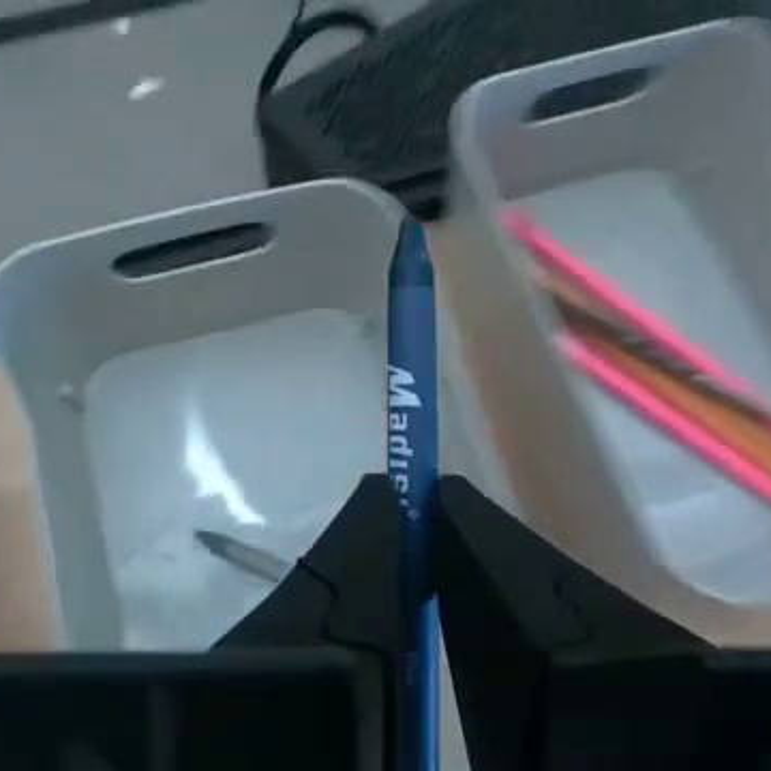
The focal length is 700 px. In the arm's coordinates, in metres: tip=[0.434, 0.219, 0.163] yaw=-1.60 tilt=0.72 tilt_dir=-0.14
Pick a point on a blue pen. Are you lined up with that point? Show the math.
Blue pen: at (412, 388)
Where the gripper would land if it went straight down: (339, 596)
Error right in the image ≈ -0.002 m
Error up in the image ≈ 0.017 m
Image right, in the arm's axes = (cos(yaw), sin(yaw)) = (cos(-1.60), sin(-1.60)) = (-0.029, -1.000)
Image up, in the arm's axes = (-sin(yaw), cos(yaw)) = (1.000, -0.029)
Move = error right × image right + error up × image up = -0.002 × (-0.029, -1.000) + 0.017 × (1.000, -0.029) = (0.017, 0.002) m
Goal = tip + move = (0.434, 0.219) + (0.017, 0.002) = (0.451, 0.221) m
Length of the move = √(0.017² + 0.002²) = 0.017 m
Lined up (within 0.02 m)? 0.017 < 0.02, so yes
